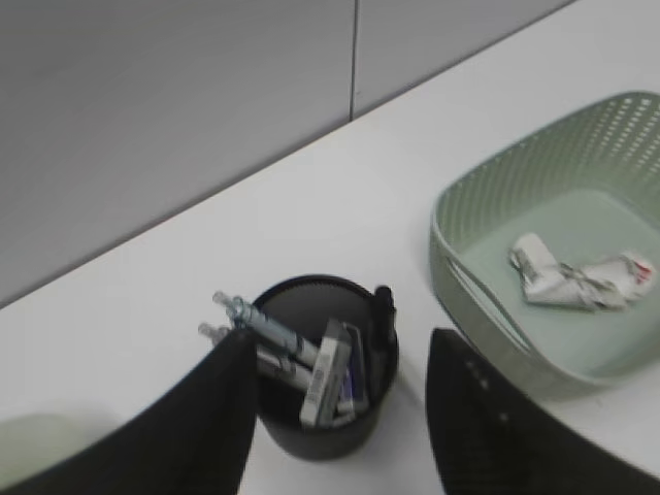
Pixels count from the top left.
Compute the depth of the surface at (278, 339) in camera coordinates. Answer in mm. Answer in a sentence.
The surface at (278, 339) sits 247 mm from the camera.
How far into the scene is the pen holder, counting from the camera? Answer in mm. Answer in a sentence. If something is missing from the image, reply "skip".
Seen from the camera, the pen holder lies at a depth of 241 mm.
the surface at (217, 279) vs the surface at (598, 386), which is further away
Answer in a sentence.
Checking the surface at (217, 279) against the surface at (598, 386), the farther from the camera turns out to be the surface at (217, 279).
